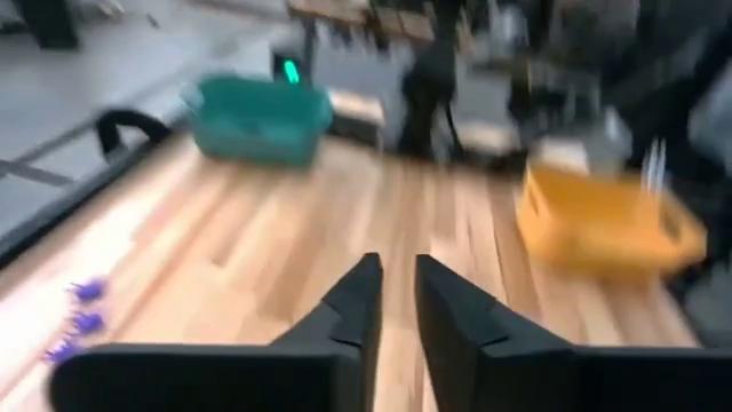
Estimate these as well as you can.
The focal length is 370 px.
(1) What's the straight-line gap from fingertip to the purple decoration near (87, 321) in inches? A rough figure will do. Write numbers in words.
Solution: fourteen inches
